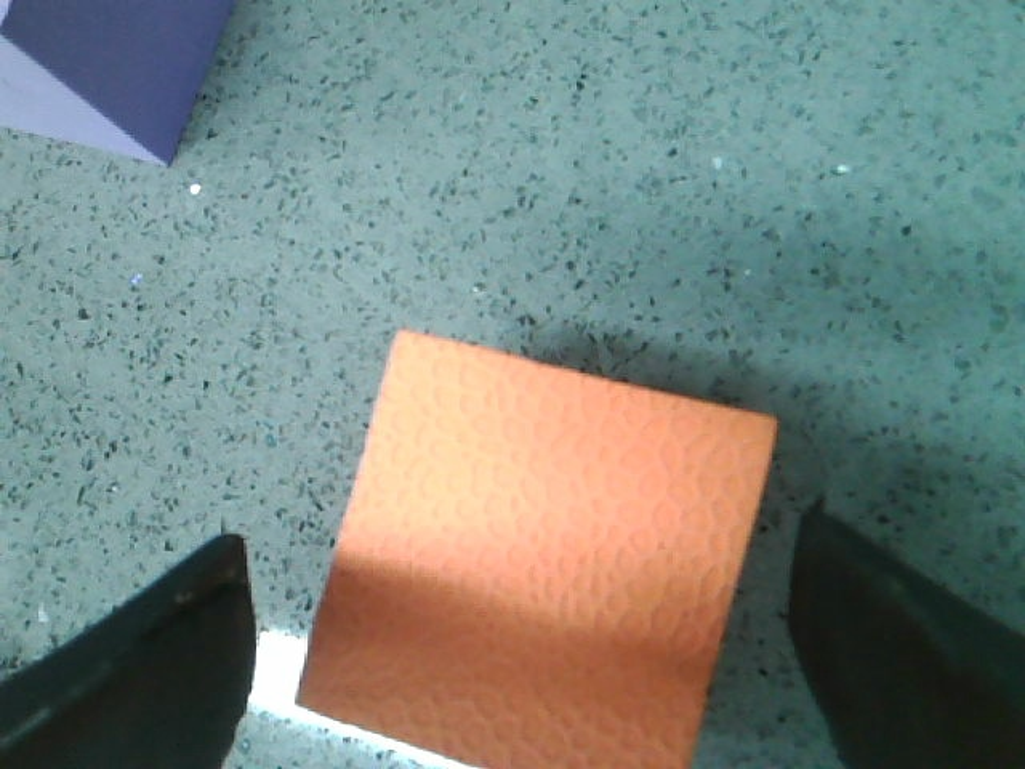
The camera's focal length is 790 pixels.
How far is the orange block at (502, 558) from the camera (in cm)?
11.2
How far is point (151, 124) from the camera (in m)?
0.20
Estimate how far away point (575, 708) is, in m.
0.11
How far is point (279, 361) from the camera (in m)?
0.19
